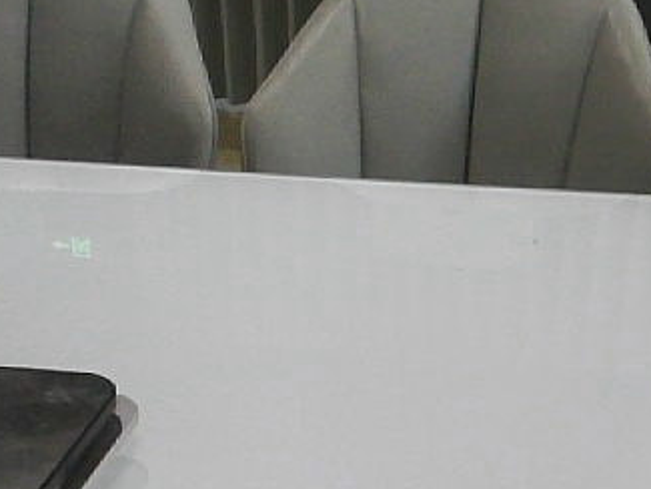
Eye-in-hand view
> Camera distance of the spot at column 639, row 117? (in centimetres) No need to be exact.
101 cm
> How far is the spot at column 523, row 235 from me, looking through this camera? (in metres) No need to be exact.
0.76 m
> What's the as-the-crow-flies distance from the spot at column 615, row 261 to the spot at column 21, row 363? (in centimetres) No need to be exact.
41 cm
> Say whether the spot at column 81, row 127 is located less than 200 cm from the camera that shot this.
yep
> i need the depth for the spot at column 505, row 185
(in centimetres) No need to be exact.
114 cm
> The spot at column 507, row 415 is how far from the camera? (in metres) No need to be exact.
0.50 m
